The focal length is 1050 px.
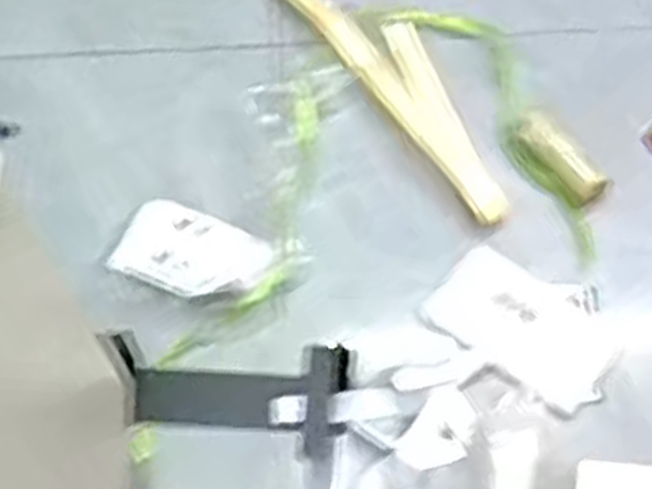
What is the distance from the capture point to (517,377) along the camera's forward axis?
2.491 feet

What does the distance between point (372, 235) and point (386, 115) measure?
10.5 cm

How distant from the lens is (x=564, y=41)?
896 millimetres

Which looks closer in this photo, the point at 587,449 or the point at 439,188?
the point at 587,449

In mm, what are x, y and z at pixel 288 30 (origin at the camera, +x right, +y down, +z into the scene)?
(-32, -184, 912)

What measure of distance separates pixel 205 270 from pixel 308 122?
6.32 inches

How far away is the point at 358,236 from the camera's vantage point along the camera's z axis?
2.724 feet

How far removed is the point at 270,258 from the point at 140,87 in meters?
0.211

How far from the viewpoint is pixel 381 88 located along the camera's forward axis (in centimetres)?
88.0

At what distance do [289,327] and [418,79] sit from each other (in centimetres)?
25.2

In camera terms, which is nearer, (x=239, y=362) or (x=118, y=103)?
(x=239, y=362)

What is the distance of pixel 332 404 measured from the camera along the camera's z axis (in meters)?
0.735

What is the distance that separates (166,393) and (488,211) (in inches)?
11.26

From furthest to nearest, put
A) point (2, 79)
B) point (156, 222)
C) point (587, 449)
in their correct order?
point (2, 79), point (156, 222), point (587, 449)

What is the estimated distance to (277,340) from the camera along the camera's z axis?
2.576 feet

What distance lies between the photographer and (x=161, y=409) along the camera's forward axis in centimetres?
75.6

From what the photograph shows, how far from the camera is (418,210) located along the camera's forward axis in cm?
83.8

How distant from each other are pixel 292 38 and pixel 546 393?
372 millimetres

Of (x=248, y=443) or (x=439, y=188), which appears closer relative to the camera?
(x=248, y=443)

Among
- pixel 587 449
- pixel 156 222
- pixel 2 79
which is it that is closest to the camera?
pixel 587 449

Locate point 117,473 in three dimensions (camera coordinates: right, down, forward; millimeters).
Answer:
(-130, 143, 658)

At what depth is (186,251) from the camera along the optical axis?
32.01 inches

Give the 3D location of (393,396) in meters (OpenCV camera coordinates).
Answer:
(0.047, 0.106, 0.734)
